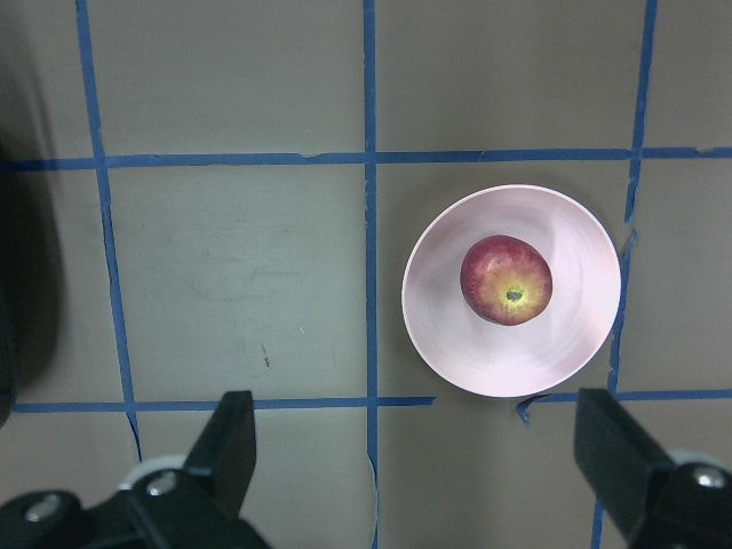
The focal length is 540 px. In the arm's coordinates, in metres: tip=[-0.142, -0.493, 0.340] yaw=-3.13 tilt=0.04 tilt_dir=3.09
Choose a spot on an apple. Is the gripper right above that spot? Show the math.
Apple: pixel (504, 273)
Where the gripper would land: (382, 238)
Offset right in the picture ~ 0.096 m
Offset up in the picture ~ -0.020 m
Picture right, in the arm's axes = (cos(yaw), sin(yaw)) = (cos(-3.13), sin(-3.13)) = (-1.000, -0.012)
Picture up, in the arm's axes = (-sin(yaw), cos(yaw)) = (0.012, -1.000)
Move = offset right * picture right + offset up * picture up = 0.096 * (-1.000, -0.012) + (-0.020) * (0.012, -1.000) = (-0.096, 0.019) m
Goal = tip + move = (-0.142, -0.493) + (-0.096, 0.019) = (-0.238, -0.474) m
Distance to move = sqrt((-0.096)**2 + 0.019**2) = 0.098 m
Lined up (within 0.02 m)? 0.098 >= 0.02, so no
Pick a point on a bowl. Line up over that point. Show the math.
Bowl: pixel (484, 357)
Where the gripper would land: (382, 238)
Offset right in the picture ~ 0.097 m
Offset up in the picture ~ -0.116 m
Picture right, in the arm's axes = (cos(yaw), sin(yaw)) = (cos(-3.13), sin(-3.13)) = (-1.000, -0.012)
Picture up, in the arm's axes = (-sin(yaw), cos(yaw)) = (0.012, -1.000)
Move = offset right * picture right + offset up * picture up = 0.097 * (-1.000, -0.012) + (-0.116) * (0.012, -1.000) = (-0.098, 0.115) m
Goal = tip + move = (-0.142, -0.493) + (-0.098, 0.115) = (-0.240, -0.378) m
Distance to move = sqrt((-0.098)**2 + 0.115**2) = 0.151 m
Lined up already (within 0.02 m)? 0.151 >= 0.02, so no
